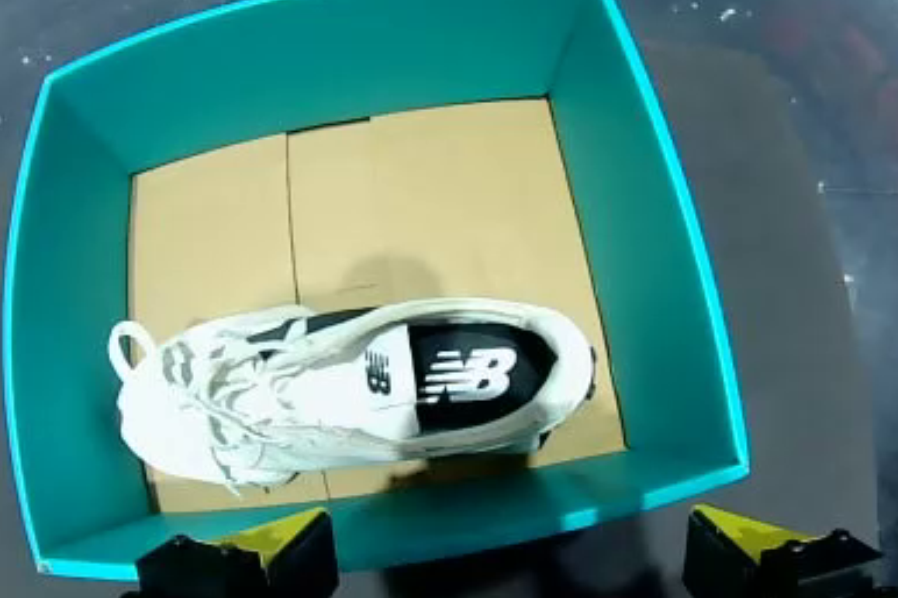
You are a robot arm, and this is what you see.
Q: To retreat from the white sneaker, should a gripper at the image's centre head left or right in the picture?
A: right
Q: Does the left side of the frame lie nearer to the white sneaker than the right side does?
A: yes
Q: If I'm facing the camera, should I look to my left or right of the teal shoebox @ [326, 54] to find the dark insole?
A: left
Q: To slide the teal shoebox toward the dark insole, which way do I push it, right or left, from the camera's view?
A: right
